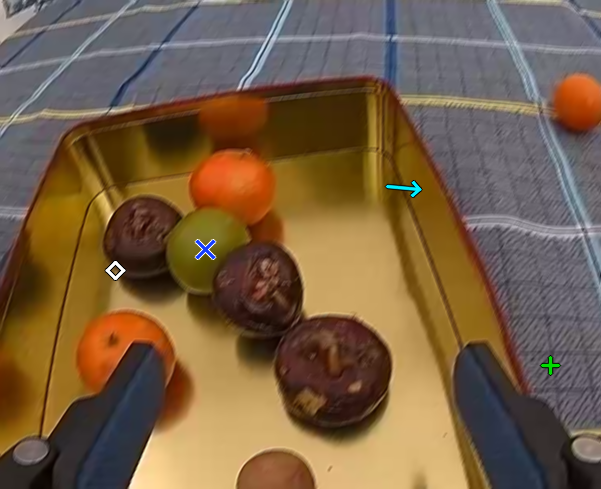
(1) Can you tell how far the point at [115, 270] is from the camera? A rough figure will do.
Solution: Maybe 24 cm.
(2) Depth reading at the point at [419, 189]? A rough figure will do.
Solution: Its depth is about 21 cm.
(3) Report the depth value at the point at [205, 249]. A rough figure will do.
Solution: Depth: 20 cm.
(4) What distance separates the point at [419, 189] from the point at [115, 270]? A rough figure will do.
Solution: 15 cm
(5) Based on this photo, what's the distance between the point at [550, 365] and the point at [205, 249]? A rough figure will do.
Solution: Best guess: 15 cm.
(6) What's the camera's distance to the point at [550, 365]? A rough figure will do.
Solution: Looks like 18 cm.
